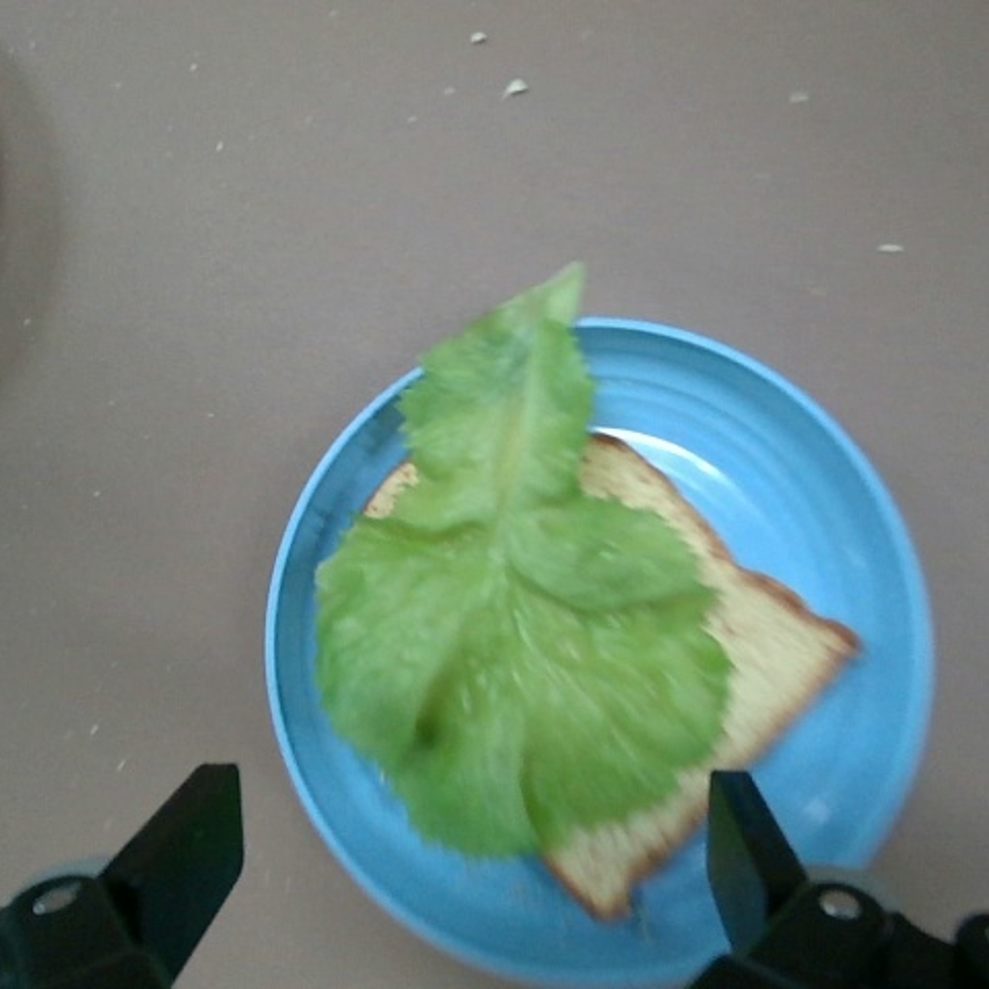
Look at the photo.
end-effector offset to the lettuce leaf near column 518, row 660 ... 0.7 cm right, then 0.5 cm up, then 6.9 cm forward
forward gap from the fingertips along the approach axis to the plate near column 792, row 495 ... 8.8 cm
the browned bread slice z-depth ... 23.6 cm
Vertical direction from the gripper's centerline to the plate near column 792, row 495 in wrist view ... Up
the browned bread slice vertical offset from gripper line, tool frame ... 0.6 cm up
